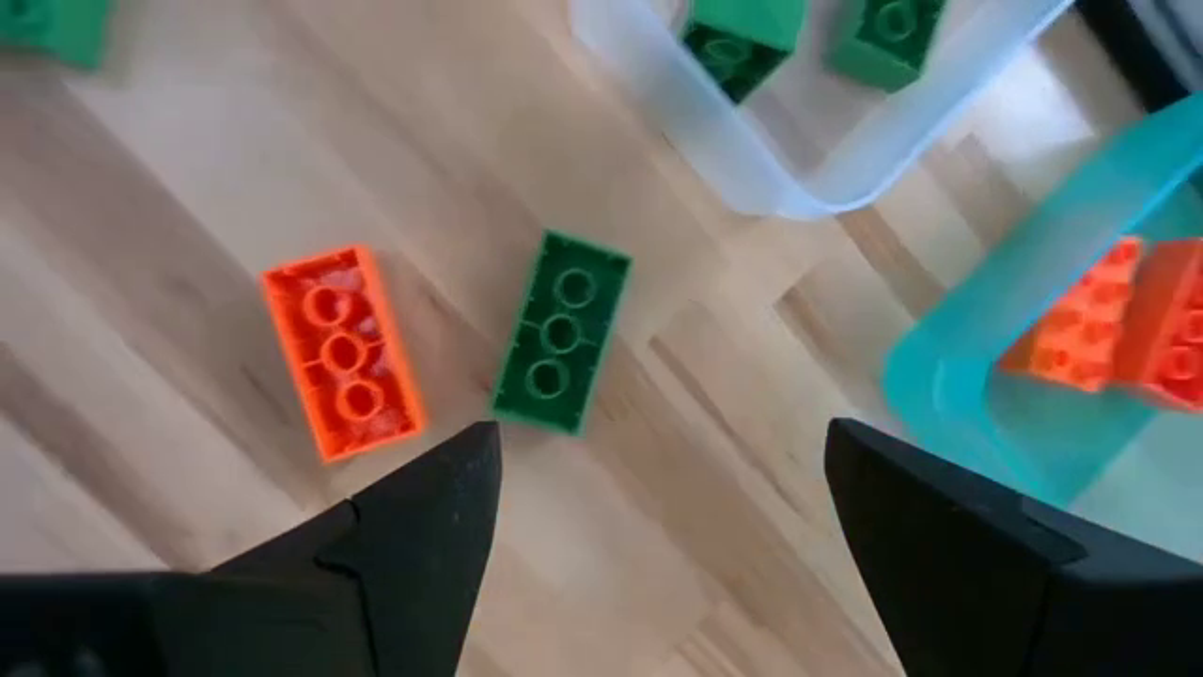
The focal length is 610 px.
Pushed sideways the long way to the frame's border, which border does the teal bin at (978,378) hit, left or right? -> Left.
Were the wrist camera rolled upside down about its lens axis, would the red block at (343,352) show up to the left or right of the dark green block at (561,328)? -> Right.
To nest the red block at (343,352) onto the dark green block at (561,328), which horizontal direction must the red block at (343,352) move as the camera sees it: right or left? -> Right.
